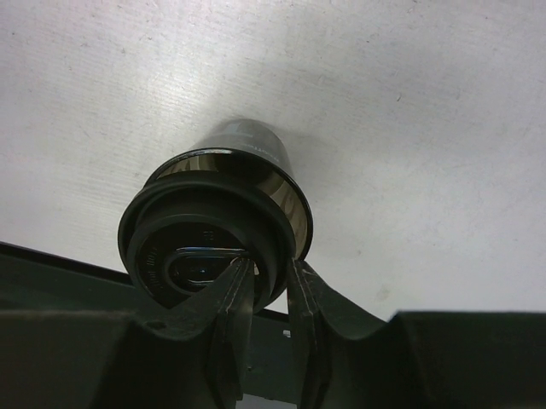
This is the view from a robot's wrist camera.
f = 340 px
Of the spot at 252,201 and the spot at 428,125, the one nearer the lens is the spot at 252,201.
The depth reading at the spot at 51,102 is 9.2 inches.
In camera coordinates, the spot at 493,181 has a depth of 10.0 inches.
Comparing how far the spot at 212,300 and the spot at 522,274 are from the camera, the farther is the spot at 522,274.
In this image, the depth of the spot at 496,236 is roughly 11.0 inches.
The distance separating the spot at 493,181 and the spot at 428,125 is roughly 2.9 inches.
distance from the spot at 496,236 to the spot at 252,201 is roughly 9.7 inches
